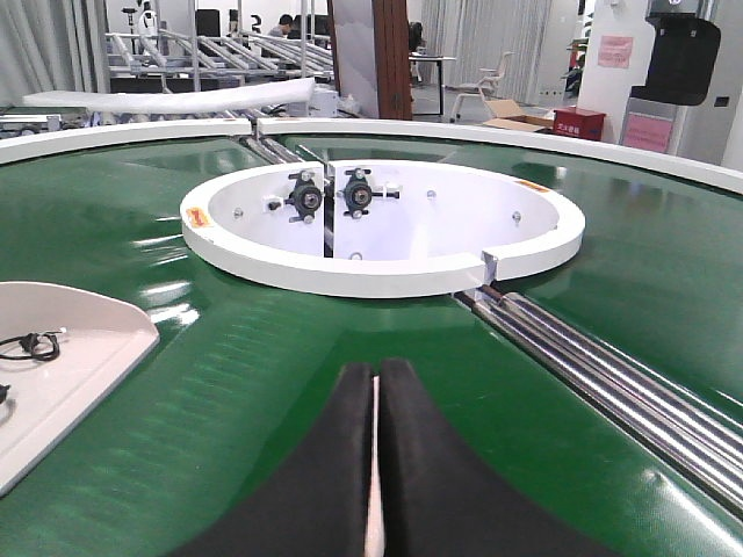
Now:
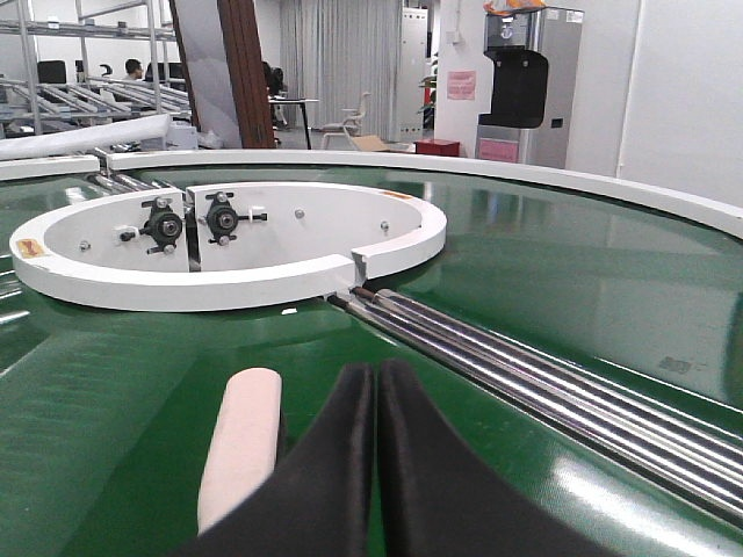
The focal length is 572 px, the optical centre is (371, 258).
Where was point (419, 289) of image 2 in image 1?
[547, 294]
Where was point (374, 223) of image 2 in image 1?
[506, 212]
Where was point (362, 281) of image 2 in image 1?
[490, 280]
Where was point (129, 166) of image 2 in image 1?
[276, 131]
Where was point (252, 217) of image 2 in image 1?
[385, 194]
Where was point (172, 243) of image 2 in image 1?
[311, 214]
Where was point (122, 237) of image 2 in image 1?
[269, 206]
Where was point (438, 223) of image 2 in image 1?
[576, 225]
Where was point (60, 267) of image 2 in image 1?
[222, 240]
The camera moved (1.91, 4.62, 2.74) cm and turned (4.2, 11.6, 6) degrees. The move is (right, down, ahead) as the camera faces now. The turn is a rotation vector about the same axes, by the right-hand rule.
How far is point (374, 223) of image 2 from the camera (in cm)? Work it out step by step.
In image 1: (506, 212)
Lens distortion: small
With the camera's turn undone = (506, 212) rotated by (-4.2, -11.6, -6) degrees = (384, 247)
Shift in y = 247 - 223 = 24 px
Pixels from centre = 247 - 258 = -11 px
Depth = (focal length * move down - pixels from centre * move ahead) / shift = (572 * 4.62 - (-11) * 2.74) / 24 = (2642.64 - (-30.14)) / 24 = 2672.78 / 24 = 111.4 cm
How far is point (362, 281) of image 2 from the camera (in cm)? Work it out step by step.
In image 1: (490, 280)
Lens distortion: small
With the camera's turn undone = (490, 280) rotated by (-4.2, -11.6, -6) degrees = (377, 315)
Shift in y = 315 - 281 = 34 px
Pixels from centre = 315 - 258 = 57 px
Depth = (focal length * move down - pixels from centre * move ahead) / shift = (572 * 4.62 - 57 * 2.74) / 34 = (2642.64 - 156.18) / 34 = 2486.46 / 34 = 73.1 cm
